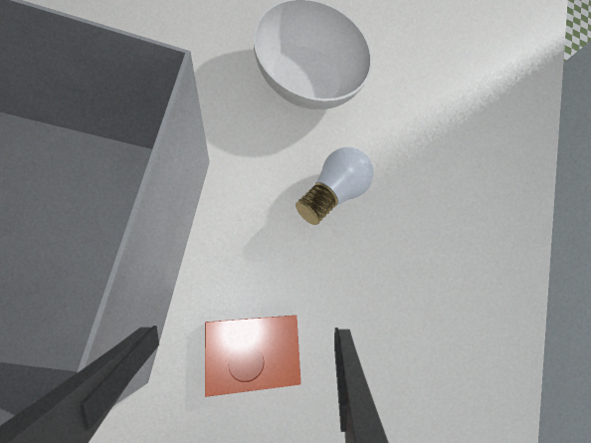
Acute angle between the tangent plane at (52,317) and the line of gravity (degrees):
90
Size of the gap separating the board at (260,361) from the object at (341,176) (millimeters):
74
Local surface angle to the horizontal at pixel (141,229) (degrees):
90
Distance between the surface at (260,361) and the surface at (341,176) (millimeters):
158
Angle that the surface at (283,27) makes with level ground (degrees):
58
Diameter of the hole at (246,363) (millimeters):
26
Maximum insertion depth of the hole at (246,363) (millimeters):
7
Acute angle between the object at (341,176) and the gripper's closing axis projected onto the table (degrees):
49
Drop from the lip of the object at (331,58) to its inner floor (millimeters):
34
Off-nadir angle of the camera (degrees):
20
